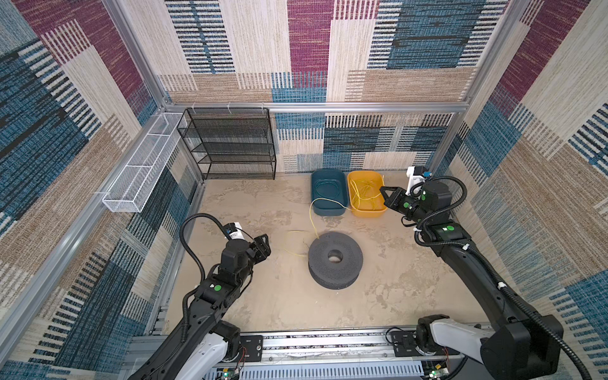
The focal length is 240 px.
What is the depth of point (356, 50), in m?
0.831
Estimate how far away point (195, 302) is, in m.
0.528
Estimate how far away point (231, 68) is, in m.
0.866
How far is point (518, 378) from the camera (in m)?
0.404
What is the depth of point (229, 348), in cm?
65.3
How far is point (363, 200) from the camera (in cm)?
110.9
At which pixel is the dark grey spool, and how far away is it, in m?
(335, 259), 0.926 m
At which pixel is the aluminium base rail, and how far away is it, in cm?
(346, 354), 73.3 cm
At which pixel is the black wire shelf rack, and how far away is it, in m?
(223, 143), 1.122 m
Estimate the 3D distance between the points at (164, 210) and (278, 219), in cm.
45.2
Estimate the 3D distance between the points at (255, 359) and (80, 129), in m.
0.787
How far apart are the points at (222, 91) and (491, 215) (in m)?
1.108
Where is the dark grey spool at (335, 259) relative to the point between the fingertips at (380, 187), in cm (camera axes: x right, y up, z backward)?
-13.0, -27.0, -14.0
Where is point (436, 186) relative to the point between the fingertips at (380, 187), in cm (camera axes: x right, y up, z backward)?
8.0, -0.4, 19.1
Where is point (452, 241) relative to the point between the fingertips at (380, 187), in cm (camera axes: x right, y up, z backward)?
8.4, -12.9, 24.8
